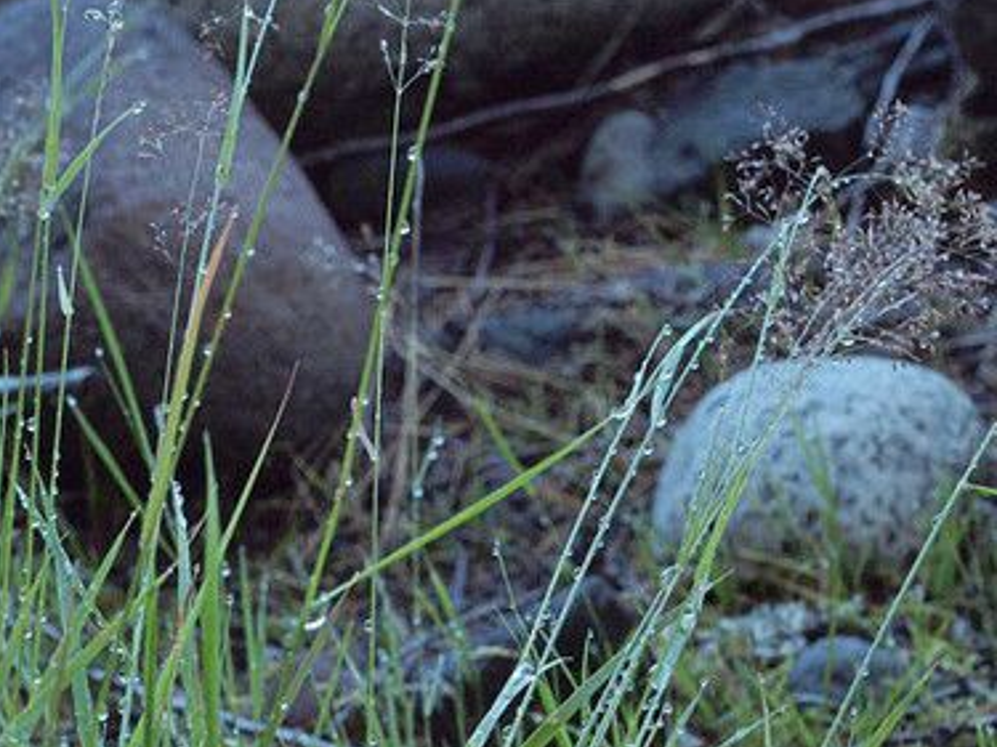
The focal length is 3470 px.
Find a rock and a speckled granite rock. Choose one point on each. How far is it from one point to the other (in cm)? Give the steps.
Rock: at (144, 213), depth ≈ 128.5 cm
Speckled granite rock: at (822, 461), depth ≈ 124.0 cm
Difference across the image ≈ 26.0 cm
Depth difference = 128.5 - 124.0 = 4.5 cm
Distance = √(difference across the image² + depth difference²) = √(26.0² + 4.5²) = 26.4 cm
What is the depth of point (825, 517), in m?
1.239
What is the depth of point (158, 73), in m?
1.337
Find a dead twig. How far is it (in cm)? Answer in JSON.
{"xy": [642, 75], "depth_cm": 157.6}
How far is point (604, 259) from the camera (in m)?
1.472
